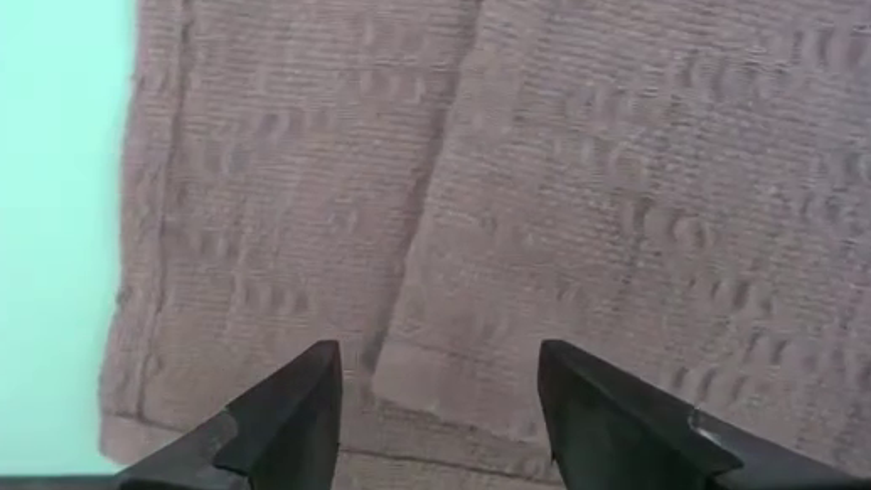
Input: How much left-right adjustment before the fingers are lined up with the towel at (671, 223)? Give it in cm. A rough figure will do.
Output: 5 right
